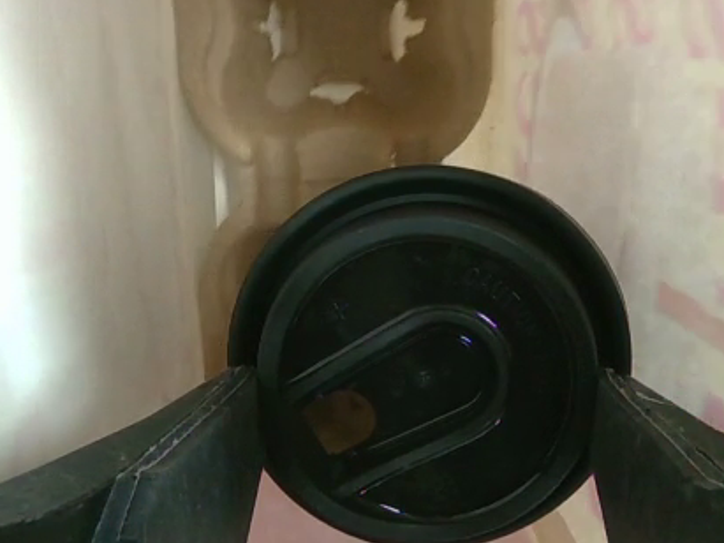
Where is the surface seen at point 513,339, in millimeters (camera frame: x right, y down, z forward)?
(31, 14, 139)

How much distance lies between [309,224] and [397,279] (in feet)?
0.07

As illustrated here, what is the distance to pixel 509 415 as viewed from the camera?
140 millimetres

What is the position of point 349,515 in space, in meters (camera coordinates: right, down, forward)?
(-0.002, 0.051, 0.146)

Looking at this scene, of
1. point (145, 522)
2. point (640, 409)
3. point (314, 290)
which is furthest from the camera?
point (314, 290)

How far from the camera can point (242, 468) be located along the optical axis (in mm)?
132

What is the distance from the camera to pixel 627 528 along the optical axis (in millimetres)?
115

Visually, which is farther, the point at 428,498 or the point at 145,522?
the point at 428,498

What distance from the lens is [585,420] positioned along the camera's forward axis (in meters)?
0.14

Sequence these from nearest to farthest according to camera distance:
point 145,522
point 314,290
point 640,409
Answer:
point 145,522 → point 640,409 → point 314,290

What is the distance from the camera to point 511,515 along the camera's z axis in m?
0.14

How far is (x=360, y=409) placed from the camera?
14.4 cm

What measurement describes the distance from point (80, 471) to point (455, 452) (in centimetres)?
7.7

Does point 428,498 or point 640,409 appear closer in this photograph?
point 640,409

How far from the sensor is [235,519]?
12.7 centimetres

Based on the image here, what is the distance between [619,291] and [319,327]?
62mm

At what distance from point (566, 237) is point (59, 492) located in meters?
0.10

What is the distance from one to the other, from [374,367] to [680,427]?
0.06m

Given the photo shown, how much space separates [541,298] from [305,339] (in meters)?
0.05

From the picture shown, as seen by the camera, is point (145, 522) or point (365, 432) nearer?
point (145, 522)

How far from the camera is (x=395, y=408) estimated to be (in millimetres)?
144

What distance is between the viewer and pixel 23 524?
65mm

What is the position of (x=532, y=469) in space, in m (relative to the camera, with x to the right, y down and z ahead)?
(0.036, 0.041, 0.141)
